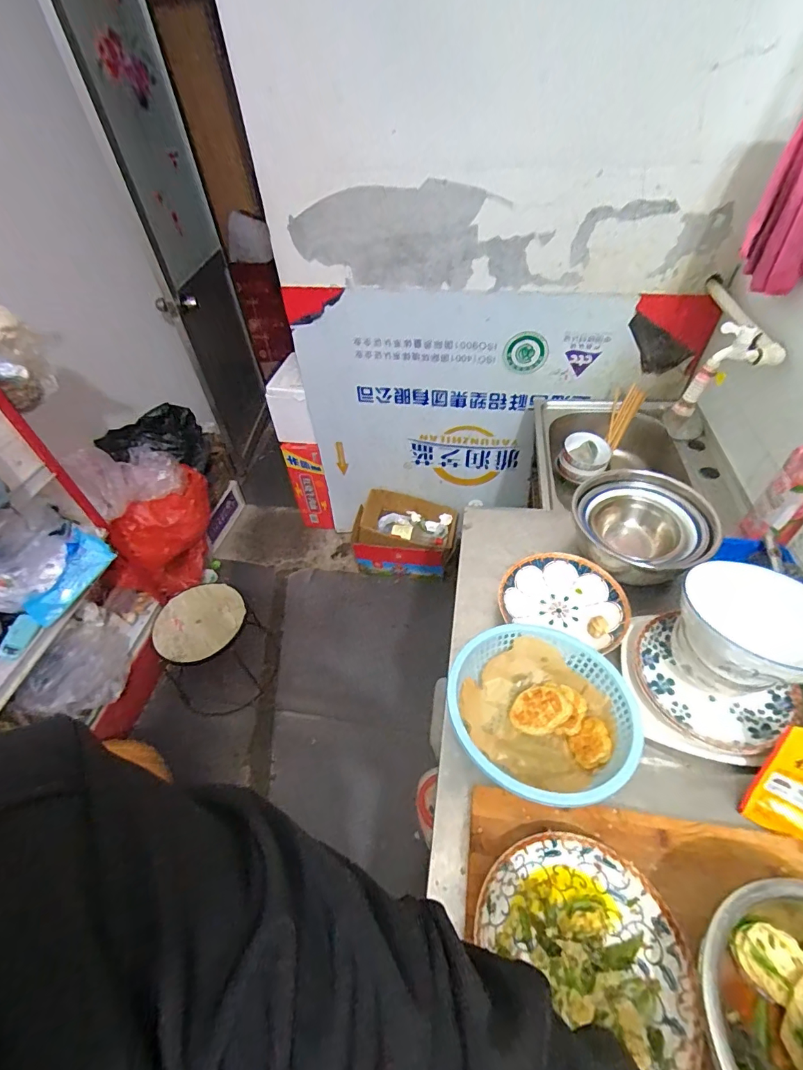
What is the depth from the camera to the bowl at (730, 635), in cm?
56.9
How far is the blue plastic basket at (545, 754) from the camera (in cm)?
59.3
